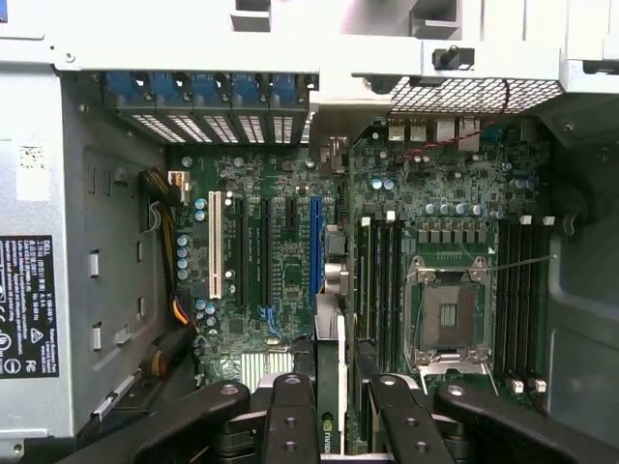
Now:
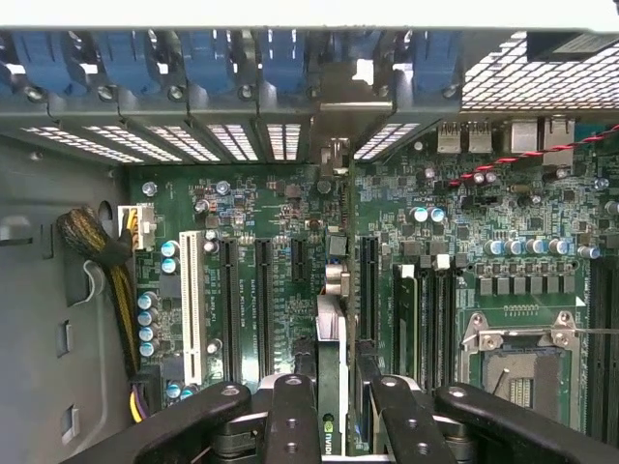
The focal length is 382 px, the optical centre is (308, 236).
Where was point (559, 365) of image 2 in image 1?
[475, 295]
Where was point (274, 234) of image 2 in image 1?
[273, 196]
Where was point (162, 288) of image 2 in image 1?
[194, 232]
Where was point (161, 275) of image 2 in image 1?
[193, 222]
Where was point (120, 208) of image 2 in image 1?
[169, 173]
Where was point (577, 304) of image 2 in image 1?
[489, 252]
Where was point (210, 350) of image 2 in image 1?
[227, 275]
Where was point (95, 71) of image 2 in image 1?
[182, 85]
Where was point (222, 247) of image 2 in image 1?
[238, 203]
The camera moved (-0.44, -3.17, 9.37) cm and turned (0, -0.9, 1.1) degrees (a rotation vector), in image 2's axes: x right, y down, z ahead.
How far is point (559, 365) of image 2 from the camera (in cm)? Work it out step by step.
Match in image 1: (475, 295)
Lens distortion: small
Corrected for the turn = (475, 295) rotated by (0, 0.9, -1.1) degrees = (483, 292)
Shift in x = 483 - 559 = -76 px
Pixels from centre = 483 - 308 = 175 px
Depth = (focal length × move right - pixels from centre × move ahead) / shift = (382 × (-0.44) - 175 × 9.37) / (-76) = (-168.08 - 1639.75) / (-76) = -1807.83 / (-76) = 23.8 cm
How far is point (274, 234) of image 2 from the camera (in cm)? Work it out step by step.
Match in image 1: (273, 196)
Lens distortion: small
Corrected for the turn = (273, 196) rotated by (0, 0.9, -1.1) degrees = (278, 197)
Shift in y = 197 - 234 = -37 px
Pixels from centre = 197 - 236 = -39 px
Depth = (focal length × move down - pixels from centre × move ahead) / shift = (382 × (-3.17) - (-39) × 9.37) / (-37) = (-1210.94 - (-365.43)) / (-37) = -845.51 / (-37) = 22.9 cm
